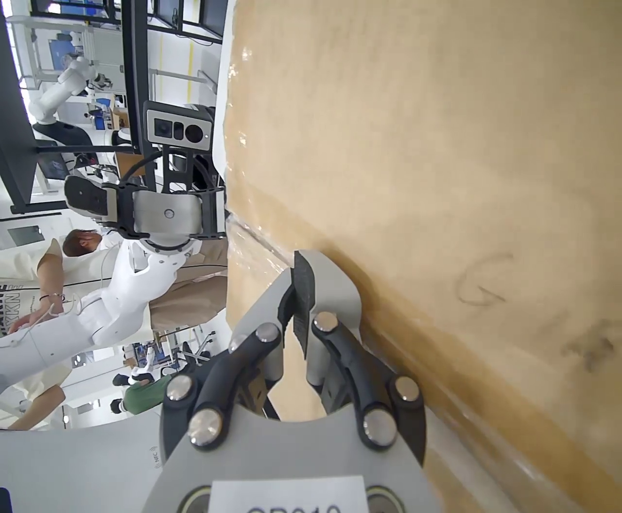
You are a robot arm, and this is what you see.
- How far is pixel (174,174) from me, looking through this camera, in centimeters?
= 25.5
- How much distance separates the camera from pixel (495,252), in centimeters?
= 6.9
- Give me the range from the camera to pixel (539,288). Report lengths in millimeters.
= 62
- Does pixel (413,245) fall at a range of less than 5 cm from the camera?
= no
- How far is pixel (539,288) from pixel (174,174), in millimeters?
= 304
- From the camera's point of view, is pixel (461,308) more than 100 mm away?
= no
